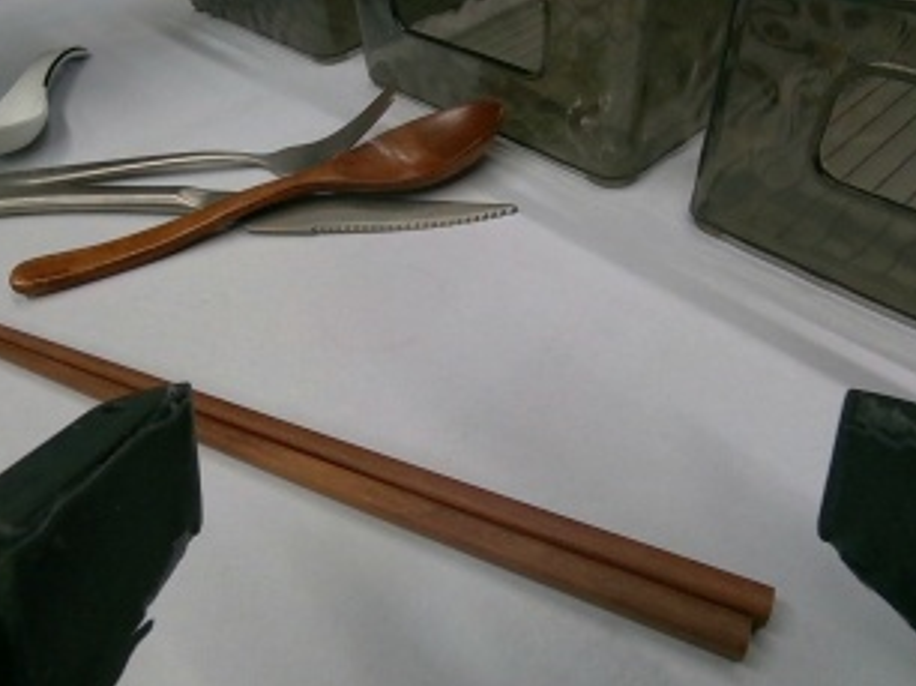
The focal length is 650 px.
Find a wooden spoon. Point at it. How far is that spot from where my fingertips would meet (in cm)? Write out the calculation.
Where the fingertips would meet: pixel (494, 394), depth ≈ 11.2 cm
Wooden spoon: pixel (423, 154), depth ≈ 23.3 cm
Ahead = object depth - fingertip depth = 23.3 - 11.2 = 12.1 cm
Right of the fingertips ≈ -1.6 cm
Down from the fingertips ≈ -7.9 cm
Distance = √(ahead² + right² + down²) = √(12.1² + (-1.6)² + (-7.9)²) = 14.5 cm
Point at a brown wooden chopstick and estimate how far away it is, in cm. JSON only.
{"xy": [678, 573], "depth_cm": 13.0}
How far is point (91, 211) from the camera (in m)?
0.257
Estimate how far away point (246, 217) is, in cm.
23.9
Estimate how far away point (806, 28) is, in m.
0.155
